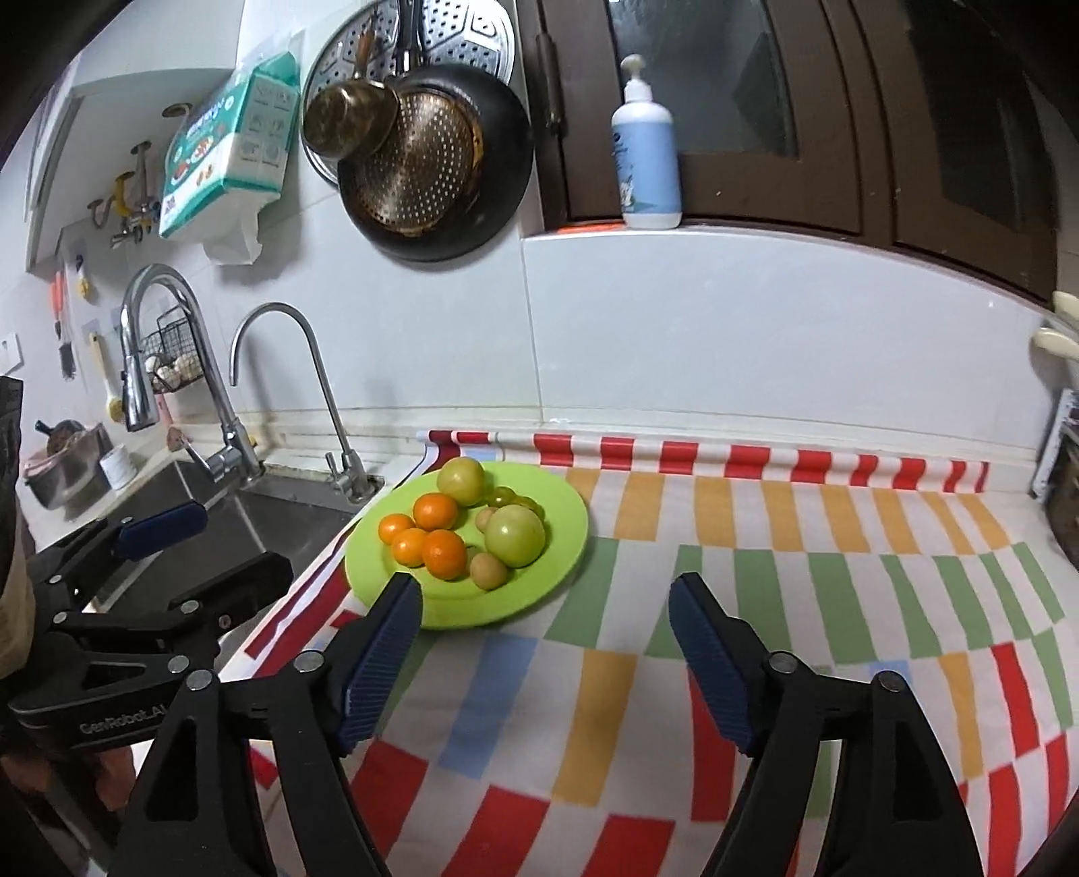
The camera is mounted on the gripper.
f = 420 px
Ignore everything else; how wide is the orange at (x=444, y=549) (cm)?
Approx. 3.6 centimetres.
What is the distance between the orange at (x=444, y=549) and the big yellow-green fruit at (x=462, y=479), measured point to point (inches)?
Approx. 3.6 inches.
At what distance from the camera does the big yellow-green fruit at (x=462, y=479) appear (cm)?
Approx. 38.4 centimetres.
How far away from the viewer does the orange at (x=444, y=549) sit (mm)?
Approx. 308 millimetres.
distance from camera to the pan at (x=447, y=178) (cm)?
Approx. 30.6 centimetres.
